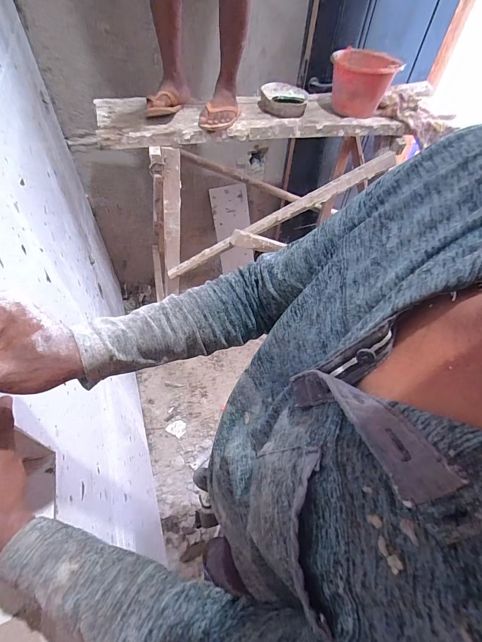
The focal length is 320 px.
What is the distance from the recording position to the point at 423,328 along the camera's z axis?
0.193 metres

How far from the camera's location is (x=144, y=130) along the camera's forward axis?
1.015m

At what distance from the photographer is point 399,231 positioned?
0.239 m

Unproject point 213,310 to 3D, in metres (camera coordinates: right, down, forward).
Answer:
(-0.033, -0.013, 0.375)

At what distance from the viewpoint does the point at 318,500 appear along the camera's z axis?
0.197 meters

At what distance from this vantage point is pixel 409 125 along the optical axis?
1.253 m

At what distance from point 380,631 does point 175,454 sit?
4.481 feet

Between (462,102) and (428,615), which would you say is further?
(462,102)

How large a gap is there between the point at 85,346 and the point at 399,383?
260 millimetres

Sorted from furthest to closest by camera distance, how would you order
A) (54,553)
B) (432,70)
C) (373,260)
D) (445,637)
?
1. (432,70)
2. (54,553)
3. (373,260)
4. (445,637)

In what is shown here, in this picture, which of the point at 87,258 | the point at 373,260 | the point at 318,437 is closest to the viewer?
the point at 318,437

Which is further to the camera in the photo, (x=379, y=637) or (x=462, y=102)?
(x=462, y=102)

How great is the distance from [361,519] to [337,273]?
6.97 inches

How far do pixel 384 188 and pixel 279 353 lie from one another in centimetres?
17.5

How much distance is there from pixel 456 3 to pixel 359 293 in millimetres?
1937

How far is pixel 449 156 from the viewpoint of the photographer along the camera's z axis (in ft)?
0.776

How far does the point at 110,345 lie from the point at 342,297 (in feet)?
0.712

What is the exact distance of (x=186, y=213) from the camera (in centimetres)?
174.1

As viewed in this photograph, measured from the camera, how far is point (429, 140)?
1.287 m

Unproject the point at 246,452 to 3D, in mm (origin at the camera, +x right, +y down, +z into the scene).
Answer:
(6, 141, 338)

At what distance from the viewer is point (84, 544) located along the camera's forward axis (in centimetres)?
29.8

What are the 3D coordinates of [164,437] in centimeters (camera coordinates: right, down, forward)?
(-34.5, 53.1, 143.1)
